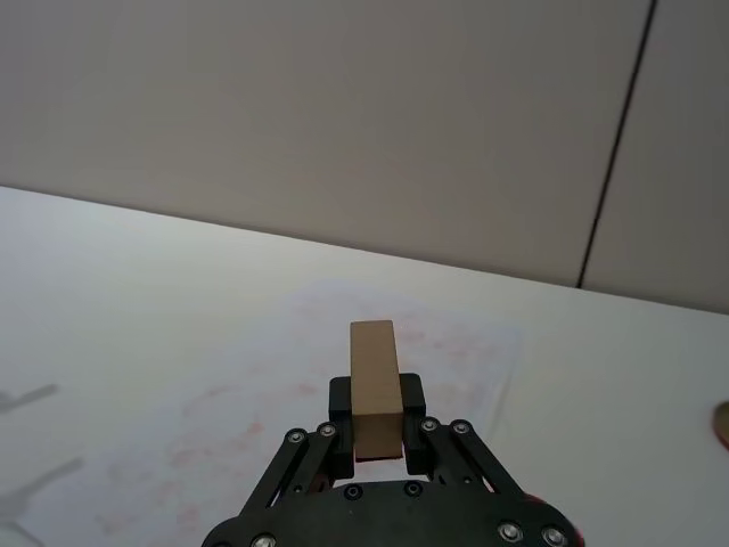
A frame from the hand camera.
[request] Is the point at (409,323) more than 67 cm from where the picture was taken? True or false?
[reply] false
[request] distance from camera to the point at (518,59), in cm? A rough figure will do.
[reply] Maybe 38 cm.
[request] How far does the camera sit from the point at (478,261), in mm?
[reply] I'd estimate 475 mm.
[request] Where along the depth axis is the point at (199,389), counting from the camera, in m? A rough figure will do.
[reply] Estimated at 0.32 m.
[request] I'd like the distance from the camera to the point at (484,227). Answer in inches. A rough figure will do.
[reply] Roughly 18 in from the viewpoint.
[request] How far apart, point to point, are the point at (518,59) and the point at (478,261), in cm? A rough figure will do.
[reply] Somewhere around 19 cm.
